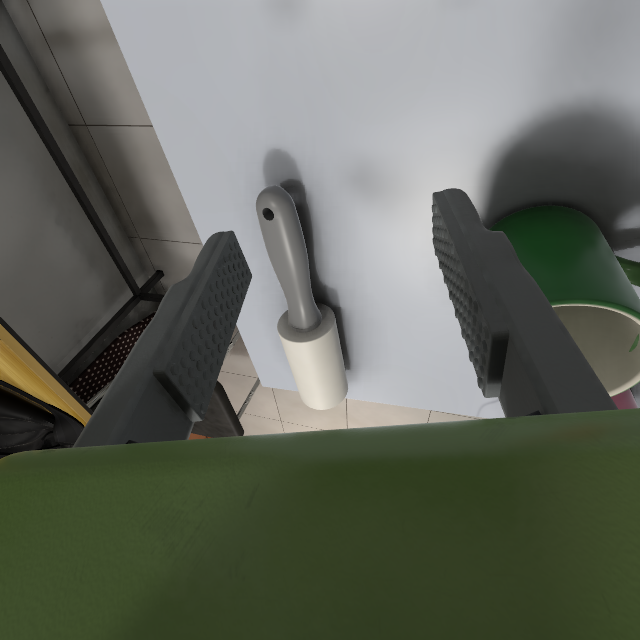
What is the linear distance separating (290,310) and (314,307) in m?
0.02

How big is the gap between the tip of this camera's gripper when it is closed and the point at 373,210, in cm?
12.7

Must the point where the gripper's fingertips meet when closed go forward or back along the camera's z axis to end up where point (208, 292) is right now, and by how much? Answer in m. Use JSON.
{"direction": "back", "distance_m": 0.029}

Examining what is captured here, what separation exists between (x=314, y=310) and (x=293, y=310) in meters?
0.02

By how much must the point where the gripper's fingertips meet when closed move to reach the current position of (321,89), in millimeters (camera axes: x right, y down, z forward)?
(-5, -101, 71)

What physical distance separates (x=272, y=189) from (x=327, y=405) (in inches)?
8.46

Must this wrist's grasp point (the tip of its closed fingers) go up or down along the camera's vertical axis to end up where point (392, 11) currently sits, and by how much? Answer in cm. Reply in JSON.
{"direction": "up", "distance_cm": 11.9}

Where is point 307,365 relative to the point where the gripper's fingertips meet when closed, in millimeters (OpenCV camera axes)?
(-16, 75, 177)

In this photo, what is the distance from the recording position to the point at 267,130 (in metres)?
0.24

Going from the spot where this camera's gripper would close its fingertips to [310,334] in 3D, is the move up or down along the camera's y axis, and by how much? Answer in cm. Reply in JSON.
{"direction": "down", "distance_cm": 4.7}

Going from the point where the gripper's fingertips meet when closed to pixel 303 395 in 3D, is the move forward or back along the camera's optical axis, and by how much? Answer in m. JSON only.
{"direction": "forward", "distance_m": 0.219}

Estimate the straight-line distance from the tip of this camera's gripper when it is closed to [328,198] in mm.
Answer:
129

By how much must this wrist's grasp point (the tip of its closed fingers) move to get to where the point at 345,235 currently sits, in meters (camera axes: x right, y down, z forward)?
(0.014, -0.030, 0.136)

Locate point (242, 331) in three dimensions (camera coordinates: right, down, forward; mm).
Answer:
(-85, 13, 395)

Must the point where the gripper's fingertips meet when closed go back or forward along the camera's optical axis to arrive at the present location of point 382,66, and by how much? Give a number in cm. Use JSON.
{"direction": "forward", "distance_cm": 5.6}

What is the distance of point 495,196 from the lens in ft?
0.75

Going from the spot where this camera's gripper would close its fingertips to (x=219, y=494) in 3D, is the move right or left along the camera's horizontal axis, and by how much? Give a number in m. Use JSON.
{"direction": "left", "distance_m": 0.018}

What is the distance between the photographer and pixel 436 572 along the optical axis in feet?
0.12

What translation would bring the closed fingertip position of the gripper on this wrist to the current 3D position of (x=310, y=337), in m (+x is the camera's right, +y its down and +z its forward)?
(-0.013, 0.049, 0.160)

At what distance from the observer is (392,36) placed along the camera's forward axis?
188 millimetres
